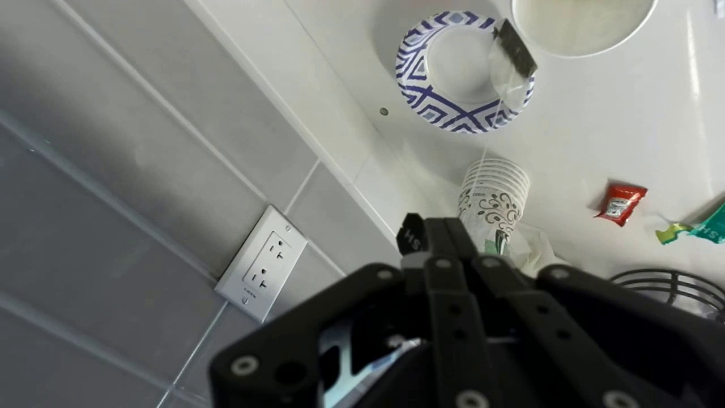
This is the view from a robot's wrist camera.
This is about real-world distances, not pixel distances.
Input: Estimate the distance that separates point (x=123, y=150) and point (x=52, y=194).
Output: 6.6 cm
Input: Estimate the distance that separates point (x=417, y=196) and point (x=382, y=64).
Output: 23.3 cm
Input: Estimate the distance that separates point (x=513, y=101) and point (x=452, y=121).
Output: 7.5 cm
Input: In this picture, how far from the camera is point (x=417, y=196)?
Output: 67.5 cm
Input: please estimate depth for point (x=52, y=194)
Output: 32.9 cm
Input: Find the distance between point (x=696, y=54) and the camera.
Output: 37.3 cm
